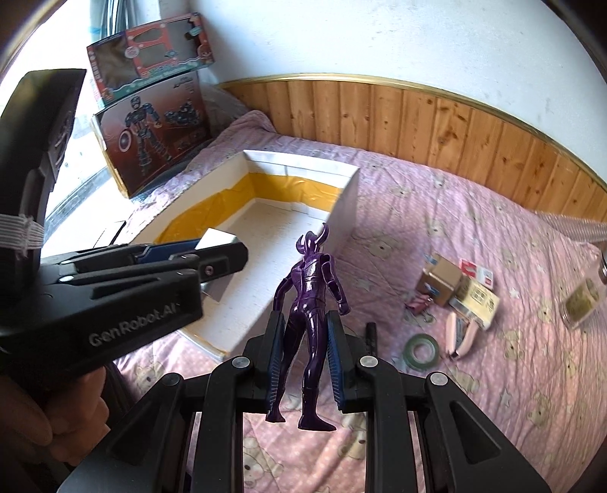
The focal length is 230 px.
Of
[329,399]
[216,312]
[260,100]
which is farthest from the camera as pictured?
[260,100]

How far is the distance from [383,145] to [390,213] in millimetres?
297

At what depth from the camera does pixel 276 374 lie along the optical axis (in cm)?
8.4

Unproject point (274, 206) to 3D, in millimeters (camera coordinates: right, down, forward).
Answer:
(-58, -103, 464)

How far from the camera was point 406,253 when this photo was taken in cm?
36.0

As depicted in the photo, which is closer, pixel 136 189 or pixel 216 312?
pixel 216 312

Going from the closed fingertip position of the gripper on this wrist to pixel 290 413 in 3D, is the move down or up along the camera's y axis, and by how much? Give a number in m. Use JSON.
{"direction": "down", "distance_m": 0.139}

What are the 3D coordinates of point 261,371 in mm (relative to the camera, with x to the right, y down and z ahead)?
(-15, 41, 77)

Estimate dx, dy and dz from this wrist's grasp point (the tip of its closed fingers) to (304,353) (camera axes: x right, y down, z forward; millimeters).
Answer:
(0, 81, 139)

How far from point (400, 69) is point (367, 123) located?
0.20m

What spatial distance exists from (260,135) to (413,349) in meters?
0.79

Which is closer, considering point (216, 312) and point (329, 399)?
point (329, 399)

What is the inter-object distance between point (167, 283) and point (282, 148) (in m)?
0.70

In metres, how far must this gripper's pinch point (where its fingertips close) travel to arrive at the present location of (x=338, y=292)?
0.03

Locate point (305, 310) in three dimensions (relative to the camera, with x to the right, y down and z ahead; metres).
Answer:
(0.001, 0.026, 0.115)

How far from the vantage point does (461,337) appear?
0.782 ft

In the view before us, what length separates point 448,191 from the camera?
47.5 cm

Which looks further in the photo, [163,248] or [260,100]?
[260,100]

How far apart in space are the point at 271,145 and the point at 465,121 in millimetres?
594

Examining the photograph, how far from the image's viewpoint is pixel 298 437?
199 millimetres

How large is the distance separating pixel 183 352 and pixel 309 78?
74.7 cm

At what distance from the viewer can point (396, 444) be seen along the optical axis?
0.137ft

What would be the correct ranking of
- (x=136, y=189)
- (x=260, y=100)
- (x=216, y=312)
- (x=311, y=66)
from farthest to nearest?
(x=260, y=100) → (x=136, y=189) → (x=311, y=66) → (x=216, y=312)

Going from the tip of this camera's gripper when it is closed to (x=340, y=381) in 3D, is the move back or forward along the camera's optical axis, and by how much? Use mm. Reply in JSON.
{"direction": "back", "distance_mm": 55}

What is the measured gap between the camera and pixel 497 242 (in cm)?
35.6

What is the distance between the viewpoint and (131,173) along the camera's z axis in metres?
0.58

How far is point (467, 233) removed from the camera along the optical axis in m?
0.38
